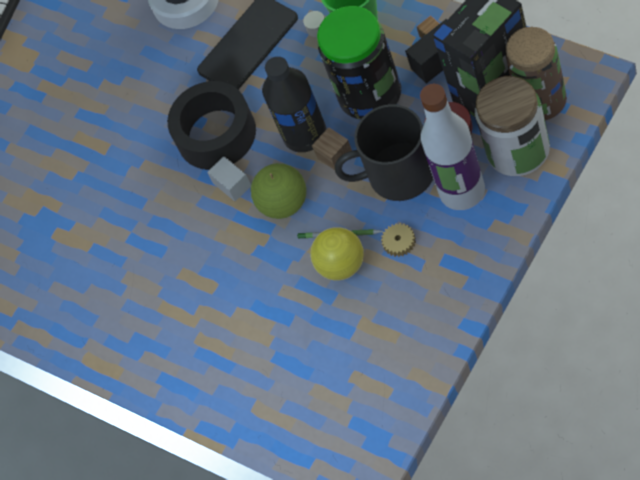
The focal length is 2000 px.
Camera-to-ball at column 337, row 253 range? roughly 2.49 m
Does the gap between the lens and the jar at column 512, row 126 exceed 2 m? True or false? true
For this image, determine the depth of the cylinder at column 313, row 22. roughly 2.72 m
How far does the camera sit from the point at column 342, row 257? roughly 2.50 m
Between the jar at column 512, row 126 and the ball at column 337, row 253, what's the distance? roughly 0.27 m
